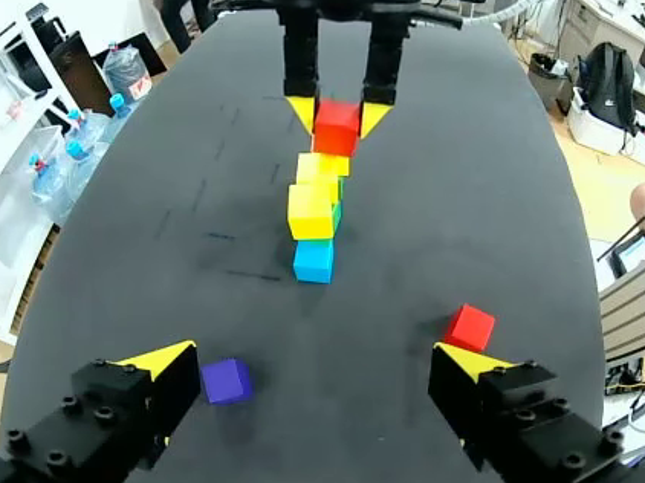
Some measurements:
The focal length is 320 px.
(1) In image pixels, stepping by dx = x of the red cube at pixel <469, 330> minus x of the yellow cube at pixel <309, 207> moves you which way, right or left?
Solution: right
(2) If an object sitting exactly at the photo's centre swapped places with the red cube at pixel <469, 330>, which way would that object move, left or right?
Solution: right
